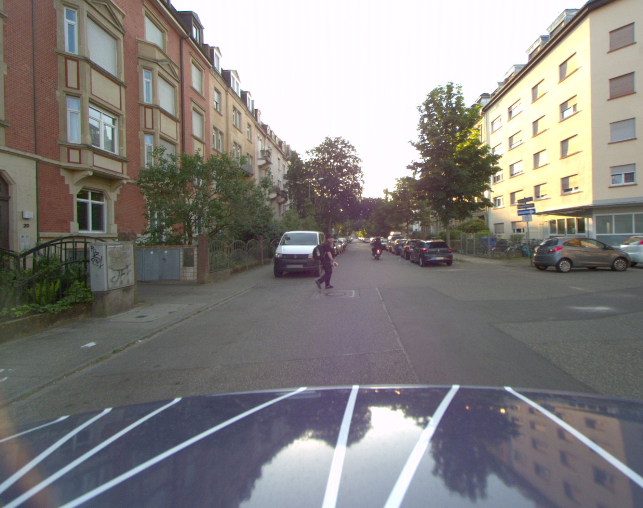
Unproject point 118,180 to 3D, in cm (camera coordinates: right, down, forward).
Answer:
(-910, -339, 1463)

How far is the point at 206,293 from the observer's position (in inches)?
396

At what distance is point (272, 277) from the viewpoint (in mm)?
13319

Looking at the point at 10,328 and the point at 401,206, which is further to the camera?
the point at 401,206

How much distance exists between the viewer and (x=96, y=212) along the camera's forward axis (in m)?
15.0

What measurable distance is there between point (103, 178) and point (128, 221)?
8.51 feet

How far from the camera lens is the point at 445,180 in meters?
15.8

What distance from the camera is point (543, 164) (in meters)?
22.2

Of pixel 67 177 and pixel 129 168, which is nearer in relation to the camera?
pixel 67 177

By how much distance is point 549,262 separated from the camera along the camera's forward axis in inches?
440

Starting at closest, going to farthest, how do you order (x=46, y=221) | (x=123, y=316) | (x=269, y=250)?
(x=123, y=316) → (x=46, y=221) → (x=269, y=250)

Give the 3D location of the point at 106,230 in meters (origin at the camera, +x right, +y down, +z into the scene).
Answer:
(-9.78, -1.13, 14.99)

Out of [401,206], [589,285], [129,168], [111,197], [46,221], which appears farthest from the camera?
[401,206]

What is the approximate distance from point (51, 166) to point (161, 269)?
236 inches

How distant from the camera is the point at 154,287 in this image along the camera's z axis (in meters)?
11.1

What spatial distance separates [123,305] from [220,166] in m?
6.68

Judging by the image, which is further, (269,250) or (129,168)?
(269,250)

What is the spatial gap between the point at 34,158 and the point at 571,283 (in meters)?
19.1

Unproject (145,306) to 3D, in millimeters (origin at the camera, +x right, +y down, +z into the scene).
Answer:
(-4386, 1294, 8231)

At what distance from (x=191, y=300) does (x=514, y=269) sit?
1379cm

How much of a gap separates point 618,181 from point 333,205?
88.6ft

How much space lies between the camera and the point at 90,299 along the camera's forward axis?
6425 millimetres

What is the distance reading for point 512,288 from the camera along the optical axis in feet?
28.3
